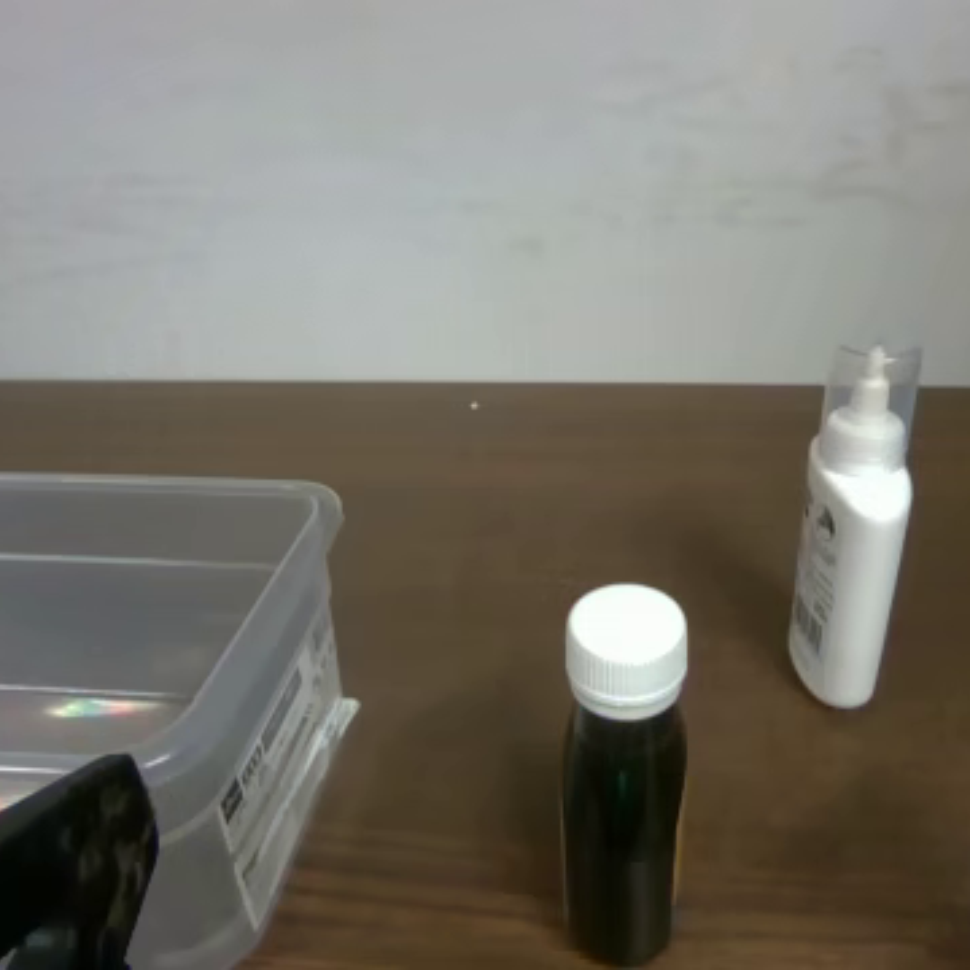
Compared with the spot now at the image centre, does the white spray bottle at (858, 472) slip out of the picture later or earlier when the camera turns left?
earlier

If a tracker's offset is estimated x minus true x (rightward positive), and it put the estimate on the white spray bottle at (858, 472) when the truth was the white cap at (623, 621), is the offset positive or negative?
positive

